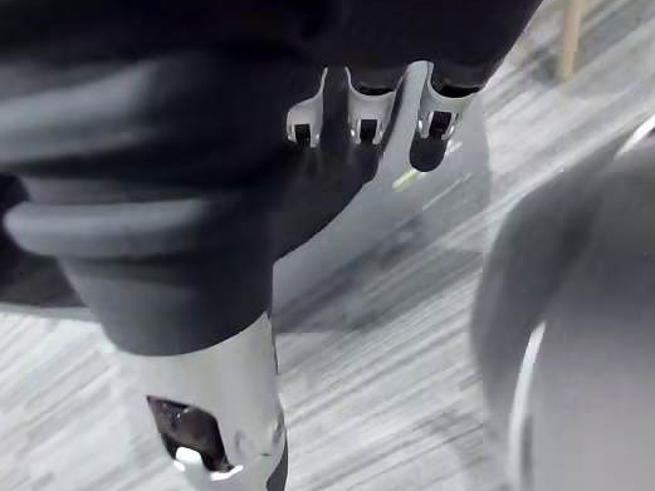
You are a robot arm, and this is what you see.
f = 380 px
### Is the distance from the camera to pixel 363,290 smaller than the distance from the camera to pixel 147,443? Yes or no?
Yes

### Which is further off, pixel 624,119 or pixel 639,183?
It would be pixel 624,119.

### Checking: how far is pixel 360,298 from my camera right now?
669 mm from the camera.

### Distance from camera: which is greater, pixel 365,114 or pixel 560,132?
Pixel 560,132, it's more distant.

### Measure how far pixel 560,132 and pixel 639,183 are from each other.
482 mm

